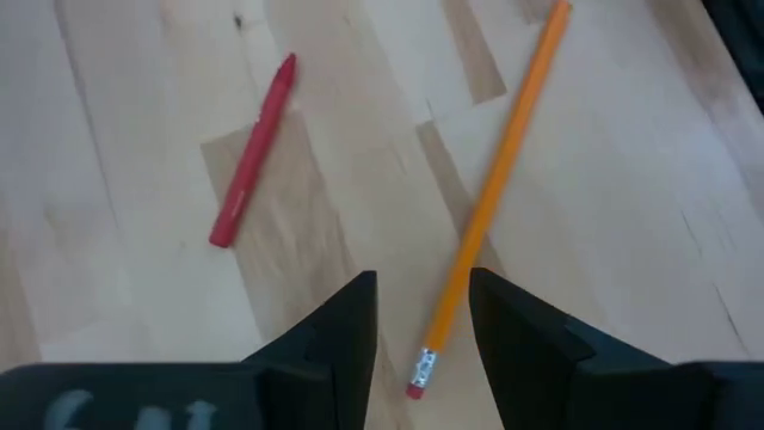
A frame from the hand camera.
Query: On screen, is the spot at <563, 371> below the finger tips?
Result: yes
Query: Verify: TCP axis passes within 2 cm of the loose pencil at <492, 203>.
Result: no
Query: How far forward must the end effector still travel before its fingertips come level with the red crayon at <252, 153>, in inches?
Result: 2.3 in
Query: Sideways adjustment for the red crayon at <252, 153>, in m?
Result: 0.064 m left
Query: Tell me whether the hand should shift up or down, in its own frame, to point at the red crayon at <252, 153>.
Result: up
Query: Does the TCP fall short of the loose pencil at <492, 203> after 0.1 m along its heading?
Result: no
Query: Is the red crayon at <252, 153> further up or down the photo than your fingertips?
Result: up
